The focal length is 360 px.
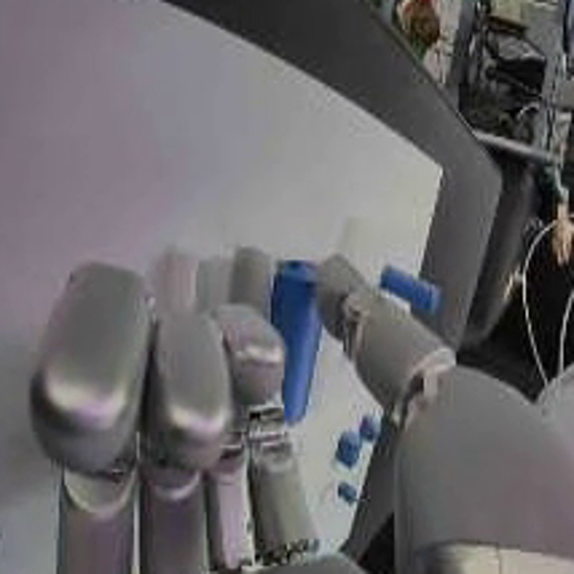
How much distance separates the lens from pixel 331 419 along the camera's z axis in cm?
27.1

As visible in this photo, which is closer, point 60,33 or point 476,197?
point 60,33

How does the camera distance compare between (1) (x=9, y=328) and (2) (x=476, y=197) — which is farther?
(2) (x=476, y=197)

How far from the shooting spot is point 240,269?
0.522 ft

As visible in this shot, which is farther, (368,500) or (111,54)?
(368,500)

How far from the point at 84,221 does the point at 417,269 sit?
29.7 cm

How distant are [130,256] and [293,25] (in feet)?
0.332

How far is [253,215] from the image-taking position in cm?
15.8

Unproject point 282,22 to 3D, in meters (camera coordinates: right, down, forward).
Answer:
(-0.003, -0.089, 0.140)

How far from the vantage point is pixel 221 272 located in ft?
0.499

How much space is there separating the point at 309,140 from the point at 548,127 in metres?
1.263

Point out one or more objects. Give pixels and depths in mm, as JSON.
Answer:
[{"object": "blue peg", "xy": [293, 333], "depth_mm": 151}]

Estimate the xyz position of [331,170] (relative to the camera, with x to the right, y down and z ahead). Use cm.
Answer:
(2.3, -5.0, 19.1)

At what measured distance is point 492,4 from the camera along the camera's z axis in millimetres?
971

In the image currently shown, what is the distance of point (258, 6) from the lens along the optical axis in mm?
129

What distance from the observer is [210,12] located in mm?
115

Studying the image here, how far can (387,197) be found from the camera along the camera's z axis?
247 millimetres

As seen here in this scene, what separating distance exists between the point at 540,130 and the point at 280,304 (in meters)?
1.281
